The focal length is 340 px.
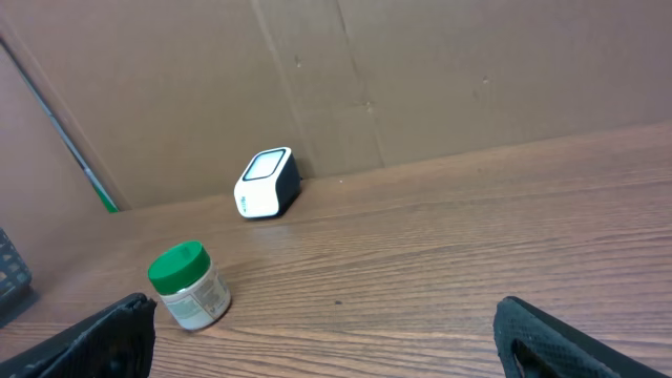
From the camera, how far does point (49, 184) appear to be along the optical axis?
3.112ft

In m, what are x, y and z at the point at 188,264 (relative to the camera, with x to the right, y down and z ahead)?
(-0.157, 0.083, 0.370)

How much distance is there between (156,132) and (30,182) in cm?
42.2

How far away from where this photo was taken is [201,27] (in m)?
0.638

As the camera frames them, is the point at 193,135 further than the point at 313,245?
Yes

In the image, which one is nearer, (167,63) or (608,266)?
(608,266)

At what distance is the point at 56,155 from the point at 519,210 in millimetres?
1162

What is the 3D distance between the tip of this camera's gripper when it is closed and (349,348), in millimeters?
240

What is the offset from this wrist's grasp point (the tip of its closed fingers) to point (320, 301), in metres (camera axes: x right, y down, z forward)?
(-0.013, 0.091, 0.279)

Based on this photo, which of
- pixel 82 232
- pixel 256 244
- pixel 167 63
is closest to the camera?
pixel 256 244

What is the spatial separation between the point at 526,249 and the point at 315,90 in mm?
433

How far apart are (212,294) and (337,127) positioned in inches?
14.83

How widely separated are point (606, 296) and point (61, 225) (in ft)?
3.988

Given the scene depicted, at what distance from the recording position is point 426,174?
0.561 meters

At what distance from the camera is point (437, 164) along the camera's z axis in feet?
1.914

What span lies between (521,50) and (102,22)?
0.807 metres

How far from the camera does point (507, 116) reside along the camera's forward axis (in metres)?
0.540

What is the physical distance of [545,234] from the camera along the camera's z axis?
35.4cm

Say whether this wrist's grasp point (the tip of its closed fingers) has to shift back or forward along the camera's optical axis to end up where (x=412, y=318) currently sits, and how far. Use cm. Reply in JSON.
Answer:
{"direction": "forward", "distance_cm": 22.0}

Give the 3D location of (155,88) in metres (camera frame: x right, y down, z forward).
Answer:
(-0.391, -0.219, 0.748)

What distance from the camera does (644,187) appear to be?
1.212ft

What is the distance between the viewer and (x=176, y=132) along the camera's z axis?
78.8 cm

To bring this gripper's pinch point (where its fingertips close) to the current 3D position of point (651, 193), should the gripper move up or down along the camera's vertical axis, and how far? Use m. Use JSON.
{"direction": "up", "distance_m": 0.028}

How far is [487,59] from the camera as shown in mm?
512

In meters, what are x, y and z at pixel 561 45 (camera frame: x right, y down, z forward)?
(0.322, -0.200, 0.476)

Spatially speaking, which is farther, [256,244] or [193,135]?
[193,135]

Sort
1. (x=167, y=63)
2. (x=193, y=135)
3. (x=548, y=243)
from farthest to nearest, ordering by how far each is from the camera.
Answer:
(x=193, y=135) → (x=167, y=63) → (x=548, y=243)
